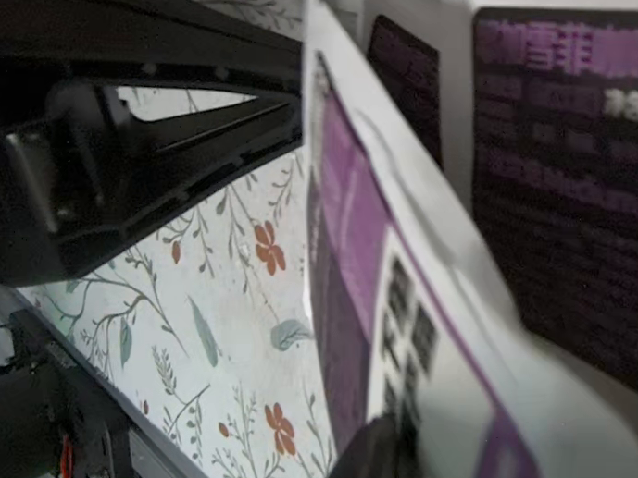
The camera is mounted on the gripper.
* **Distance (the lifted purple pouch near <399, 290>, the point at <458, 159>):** 3 cm
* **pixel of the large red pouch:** No large red pouch in this image
